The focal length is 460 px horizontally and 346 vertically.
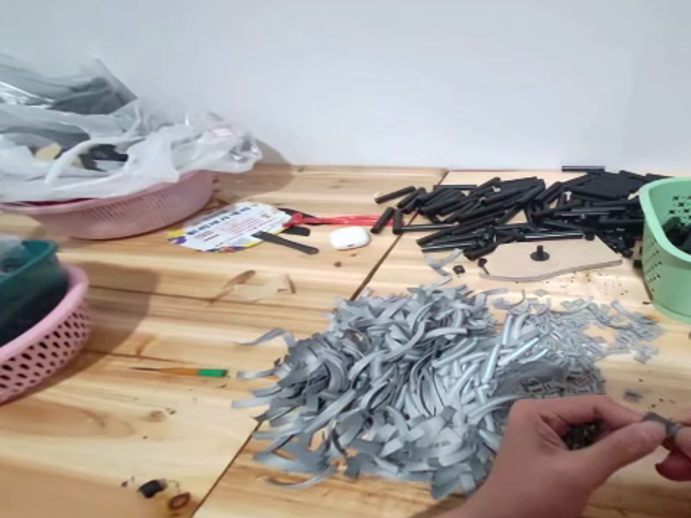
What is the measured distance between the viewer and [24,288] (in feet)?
1.682

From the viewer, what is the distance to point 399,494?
32.5 cm

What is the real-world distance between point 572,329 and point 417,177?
49.5 cm

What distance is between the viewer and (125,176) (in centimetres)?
66.6

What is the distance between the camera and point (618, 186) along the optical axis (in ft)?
2.010

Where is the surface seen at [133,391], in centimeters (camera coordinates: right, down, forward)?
(-18.8, 16.5, 49.5)

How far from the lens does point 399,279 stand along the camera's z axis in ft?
1.805

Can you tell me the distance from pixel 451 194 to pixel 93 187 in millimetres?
459

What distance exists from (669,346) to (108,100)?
1016 mm

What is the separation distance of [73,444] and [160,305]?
0.698 ft

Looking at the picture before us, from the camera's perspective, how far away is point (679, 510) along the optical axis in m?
0.253

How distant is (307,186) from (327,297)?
0.388 m

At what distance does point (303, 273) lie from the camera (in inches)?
23.96

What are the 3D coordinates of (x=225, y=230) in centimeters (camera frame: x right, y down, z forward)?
(-16.7, -5.6, 75.9)

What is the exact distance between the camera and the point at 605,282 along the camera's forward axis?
0.456 m

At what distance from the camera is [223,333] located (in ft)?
1.778

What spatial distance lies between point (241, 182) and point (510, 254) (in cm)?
58.2

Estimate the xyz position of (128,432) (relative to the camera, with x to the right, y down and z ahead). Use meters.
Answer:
(-0.176, 0.198, 0.453)
